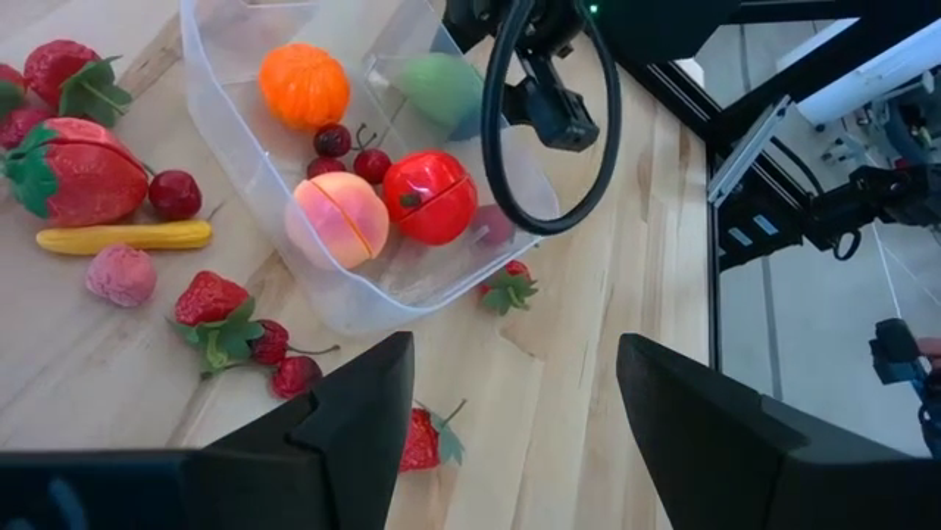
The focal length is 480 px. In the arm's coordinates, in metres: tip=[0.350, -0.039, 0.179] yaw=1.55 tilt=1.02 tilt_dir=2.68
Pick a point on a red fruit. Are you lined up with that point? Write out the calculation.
Red fruit: pixel (430, 195)
Going straight down, the gripper lands at: (298, 456)
Gap right in the picture ~ 0.034 m
Gap up in the picture ~ 0.140 m
Picture right, in the arm's axes = (cos(yaw), sin(yaw)) = (cos(1.55), sin(1.55)) = (0.021, 1.000)
Picture up, in the arm's axes = (-sin(yaw), cos(yaw)) = (-1.000, 0.021)
Move = gap right * picture right + gap up * picture up = 0.034 * (0.021, 1.000) + 0.140 * (-1.000, 0.021) = (-0.139, 0.037) m
New position = tip + move = (0.350, -0.039) + (-0.139, 0.037) = (0.211, -0.002) m
Distance to move = sqrt((-0.139)**2 + 0.037**2) = 0.144 m
Lined up (within 0.02 m)? 0.144 >= 0.02, so no
